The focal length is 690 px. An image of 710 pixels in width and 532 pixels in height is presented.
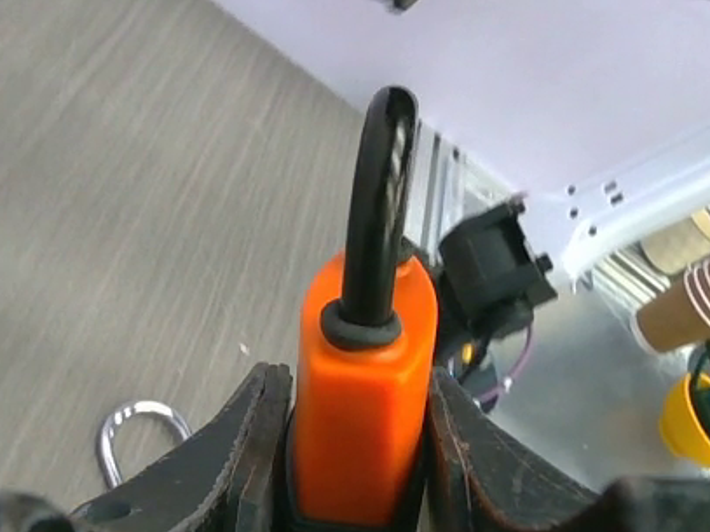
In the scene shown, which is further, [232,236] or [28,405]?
[232,236]

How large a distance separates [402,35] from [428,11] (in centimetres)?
3.8

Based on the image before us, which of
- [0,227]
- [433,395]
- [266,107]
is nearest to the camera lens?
[433,395]

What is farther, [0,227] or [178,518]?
[0,227]

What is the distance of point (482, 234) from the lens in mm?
500

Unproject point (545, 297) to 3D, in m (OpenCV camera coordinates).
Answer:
(0.136, 0.023, 0.486)

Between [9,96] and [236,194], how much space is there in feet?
0.569

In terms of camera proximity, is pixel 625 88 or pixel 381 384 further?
pixel 625 88

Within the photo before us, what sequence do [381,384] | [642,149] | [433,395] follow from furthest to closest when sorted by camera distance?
[642,149] > [433,395] > [381,384]

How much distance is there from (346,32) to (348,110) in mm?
84

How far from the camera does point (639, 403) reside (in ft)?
2.563

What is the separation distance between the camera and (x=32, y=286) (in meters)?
0.409

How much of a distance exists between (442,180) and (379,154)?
696 millimetres

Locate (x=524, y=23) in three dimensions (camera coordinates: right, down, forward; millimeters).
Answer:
(173, -248, 706)

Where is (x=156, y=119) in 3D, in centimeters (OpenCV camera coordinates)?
(-15.7, -11.5, 54.7)

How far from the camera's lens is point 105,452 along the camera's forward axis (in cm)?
37.8

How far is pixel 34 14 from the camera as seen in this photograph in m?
0.527

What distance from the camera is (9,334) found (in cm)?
38.6

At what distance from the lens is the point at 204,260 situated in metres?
0.502

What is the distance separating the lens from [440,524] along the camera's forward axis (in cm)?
8.6

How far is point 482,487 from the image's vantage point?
78 millimetres

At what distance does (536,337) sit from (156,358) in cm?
43.0

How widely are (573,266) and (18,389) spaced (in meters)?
0.355
